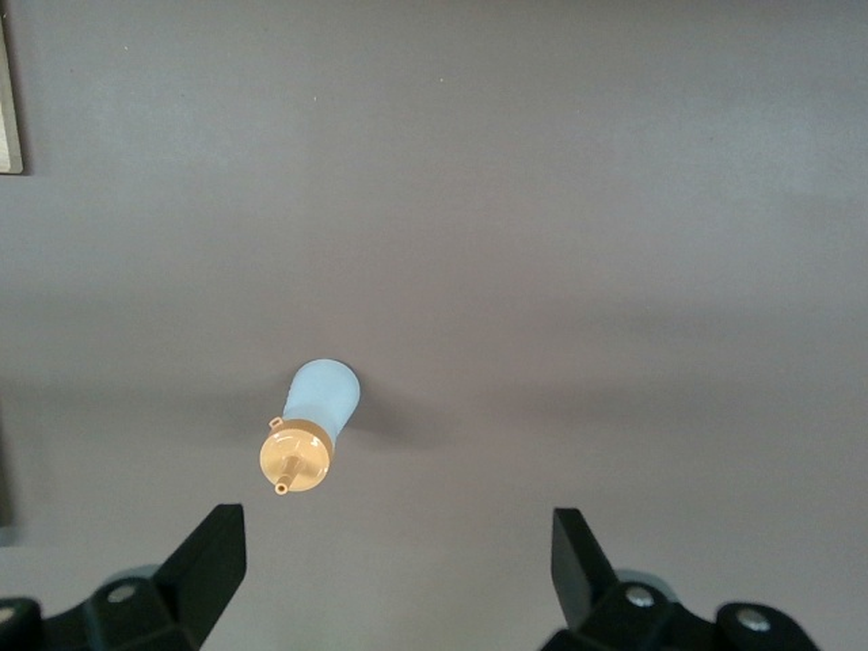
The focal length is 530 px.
[request] Does the bottle @ (312,427) lie closer than 10cm to the tips of the claw? Return a boolean.
[reply] False
